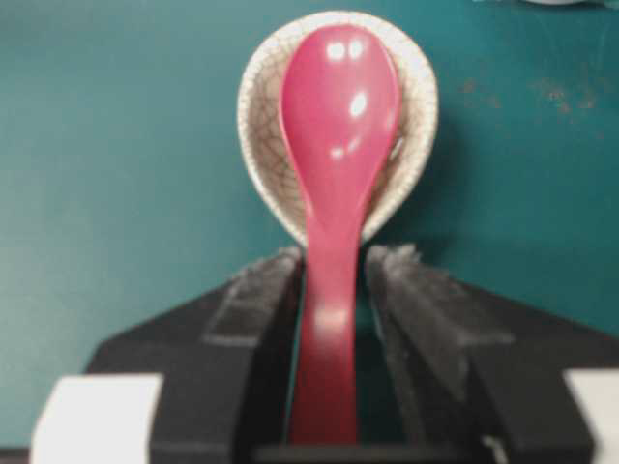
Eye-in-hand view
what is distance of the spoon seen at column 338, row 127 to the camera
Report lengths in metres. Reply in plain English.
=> Along the camera's viewing axis, the spoon seen at column 338, row 127 is 0.193 m out.
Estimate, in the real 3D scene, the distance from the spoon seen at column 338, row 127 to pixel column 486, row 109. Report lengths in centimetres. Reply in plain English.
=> The estimated distance from pixel column 486, row 109 to the spoon seen at column 338, row 127 is 6.2 cm.
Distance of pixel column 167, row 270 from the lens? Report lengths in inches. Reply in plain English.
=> Relative to the camera, pixel column 167, row 270 sits at a depth of 7.7 in.
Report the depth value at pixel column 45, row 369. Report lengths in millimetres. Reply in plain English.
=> The estimated depth of pixel column 45, row 369 from the camera is 180 mm.
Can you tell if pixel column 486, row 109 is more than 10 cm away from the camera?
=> Yep
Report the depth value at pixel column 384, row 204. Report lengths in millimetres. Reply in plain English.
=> Pixel column 384, row 204 sits 186 mm from the camera.
